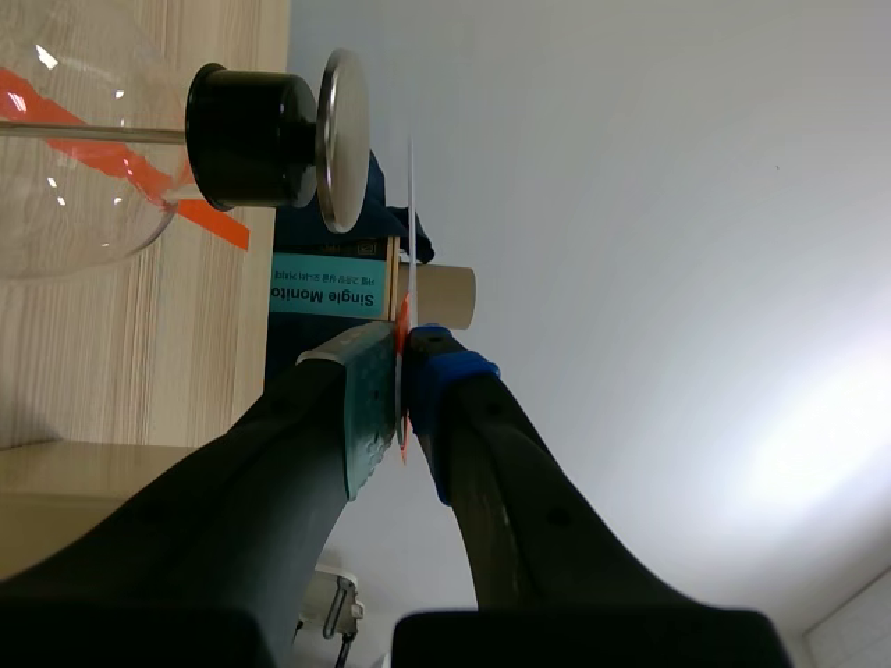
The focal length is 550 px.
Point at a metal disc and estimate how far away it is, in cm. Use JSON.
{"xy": [341, 121], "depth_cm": 13.8}
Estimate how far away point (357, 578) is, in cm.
207.4
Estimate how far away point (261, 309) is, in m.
0.504
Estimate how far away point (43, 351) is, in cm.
24.1
